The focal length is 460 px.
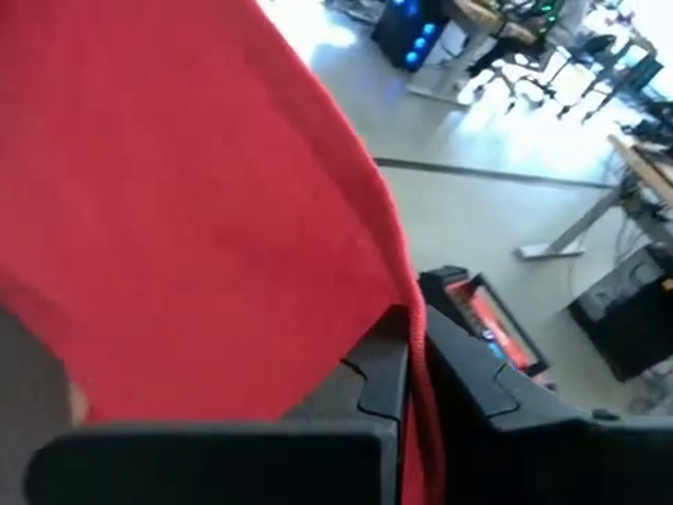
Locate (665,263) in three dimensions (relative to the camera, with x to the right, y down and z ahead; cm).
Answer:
(162.2, 5.2, 209.7)

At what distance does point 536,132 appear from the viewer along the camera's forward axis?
4.26 meters

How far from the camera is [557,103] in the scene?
480.8 cm

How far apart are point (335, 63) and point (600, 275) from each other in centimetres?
233.9

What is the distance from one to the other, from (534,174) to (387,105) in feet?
4.50

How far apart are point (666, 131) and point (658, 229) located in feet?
2.15

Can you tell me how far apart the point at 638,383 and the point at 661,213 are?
0.92 metres

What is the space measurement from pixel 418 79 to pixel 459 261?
207.2cm

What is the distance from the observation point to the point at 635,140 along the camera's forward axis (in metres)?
2.27

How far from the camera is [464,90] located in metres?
4.09

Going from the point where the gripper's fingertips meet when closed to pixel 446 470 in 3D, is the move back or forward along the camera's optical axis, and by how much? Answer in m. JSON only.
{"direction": "back", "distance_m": 0.034}

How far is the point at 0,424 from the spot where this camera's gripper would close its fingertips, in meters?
0.45

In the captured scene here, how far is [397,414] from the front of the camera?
0.197 feet

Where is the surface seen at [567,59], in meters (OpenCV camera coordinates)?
(2.419, -2.022, 4.552)

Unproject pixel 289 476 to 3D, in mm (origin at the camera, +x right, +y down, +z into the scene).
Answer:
(-3, 17, 35)

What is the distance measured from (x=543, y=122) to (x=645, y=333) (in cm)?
306.9

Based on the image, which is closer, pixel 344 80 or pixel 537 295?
pixel 537 295

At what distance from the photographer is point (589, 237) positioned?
10.566 ft

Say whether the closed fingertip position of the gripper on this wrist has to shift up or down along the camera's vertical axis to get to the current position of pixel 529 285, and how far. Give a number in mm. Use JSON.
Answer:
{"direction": "down", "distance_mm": 165}

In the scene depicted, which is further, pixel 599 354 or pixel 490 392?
pixel 599 354

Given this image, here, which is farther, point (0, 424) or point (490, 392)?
point (0, 424)

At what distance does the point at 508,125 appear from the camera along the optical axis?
4.04 m

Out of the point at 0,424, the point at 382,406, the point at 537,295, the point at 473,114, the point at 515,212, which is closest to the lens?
the point at 382,406

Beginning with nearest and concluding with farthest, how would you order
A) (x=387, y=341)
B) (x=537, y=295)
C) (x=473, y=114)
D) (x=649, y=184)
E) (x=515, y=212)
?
(x=387, y=341) < (x=649, y=184) < (x=537, y=295) < (x=515, y=212) < (x=473, y=114)

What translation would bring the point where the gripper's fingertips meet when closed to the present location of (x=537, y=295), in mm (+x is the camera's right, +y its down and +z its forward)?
(1094, 218, 2317)

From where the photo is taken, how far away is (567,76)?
4696 mm

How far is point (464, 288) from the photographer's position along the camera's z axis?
4.640 feet
